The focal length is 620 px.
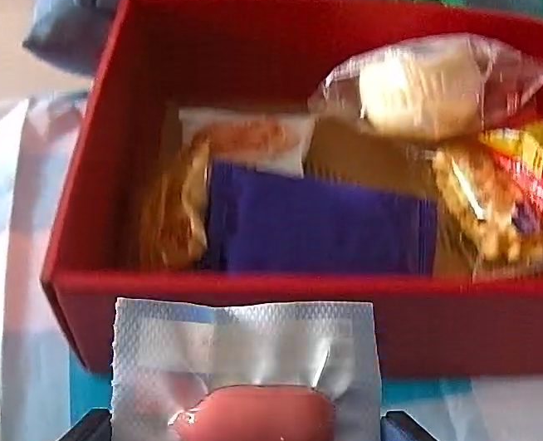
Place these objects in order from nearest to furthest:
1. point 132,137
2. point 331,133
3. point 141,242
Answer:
point 141,242 → point 132,137 → point 331,133

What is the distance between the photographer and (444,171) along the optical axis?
0.993 ft

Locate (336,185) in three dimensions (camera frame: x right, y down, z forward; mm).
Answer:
(29, -16, 273)

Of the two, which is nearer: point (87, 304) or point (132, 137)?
point (87, 304)

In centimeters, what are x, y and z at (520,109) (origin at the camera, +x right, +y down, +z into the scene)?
(12.4, -5.8, 29.2)

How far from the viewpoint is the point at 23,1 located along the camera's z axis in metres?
0.91

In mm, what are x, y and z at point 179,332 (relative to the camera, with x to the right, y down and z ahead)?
(-21, 25, 136)

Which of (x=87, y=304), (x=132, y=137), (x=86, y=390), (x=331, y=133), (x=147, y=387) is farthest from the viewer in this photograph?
(x=331, y=133)

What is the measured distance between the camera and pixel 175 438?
0.430 feet

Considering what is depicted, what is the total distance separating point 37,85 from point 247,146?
0.59 metres

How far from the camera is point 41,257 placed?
279 millimetres

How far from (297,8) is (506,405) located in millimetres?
221

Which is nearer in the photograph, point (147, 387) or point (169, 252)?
point (147, 387)

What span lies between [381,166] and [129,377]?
0.22 m

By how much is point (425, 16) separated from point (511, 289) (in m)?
0.18

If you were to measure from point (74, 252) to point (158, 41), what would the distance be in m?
0.16

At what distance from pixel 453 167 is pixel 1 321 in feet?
0.74

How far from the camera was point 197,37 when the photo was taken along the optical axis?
1.074ft

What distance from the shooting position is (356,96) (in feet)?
1.01

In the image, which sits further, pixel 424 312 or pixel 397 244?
pixel 397 244

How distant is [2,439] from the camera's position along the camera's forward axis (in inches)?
8.83

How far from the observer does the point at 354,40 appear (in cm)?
32.9

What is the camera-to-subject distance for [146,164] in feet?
1.03
